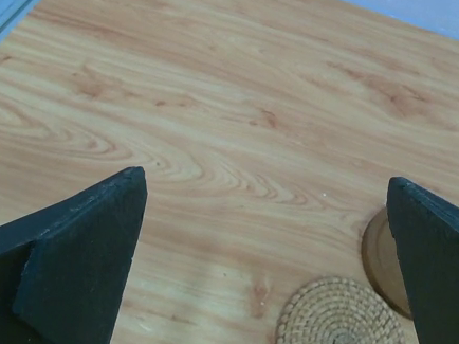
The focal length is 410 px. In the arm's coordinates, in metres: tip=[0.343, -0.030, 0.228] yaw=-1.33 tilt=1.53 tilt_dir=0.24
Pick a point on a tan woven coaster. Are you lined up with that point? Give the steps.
Tan woven coaster: at (340, 333)
Spot straight below the gripper: (206, 320)
Offset right in the picture ≈ 0.107 m
Offset up in the picture ≈ -0.003 m
Picture right, in the arm's axes = (cos(yaw), sin(yaw)) = (cos(-1.33), sin(-1.33)) = (0.238, -0.971)
Picture up, in the arm's axes = (-sin(yaw), cos(yaw)) = (0.971, 0.238)
Move = offset right * picture right + offset up * picture up = 0.107 * (0.238, -0.971) + (-0.003) * (0.971, 0.238) = (0.023, -0.105) m
New position = tip + move = (0.343, -0.030) + (0.023, -0.105) = (0.366, -0.135) m
Length of the move = sqrt(0.023^2 + (-0.105)^2) = 0.107 m
Lined up (within 0.02 m)? 0.107 >= 0.02, so no
